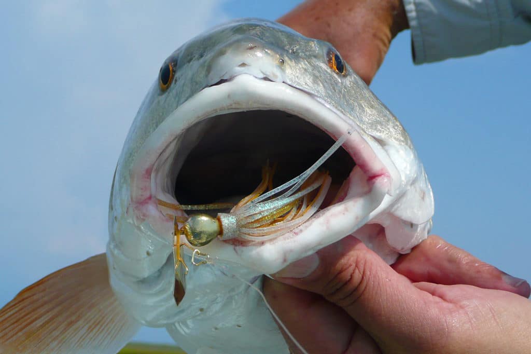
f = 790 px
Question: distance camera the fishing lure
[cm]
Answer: 31.9

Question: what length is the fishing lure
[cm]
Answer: 8.8

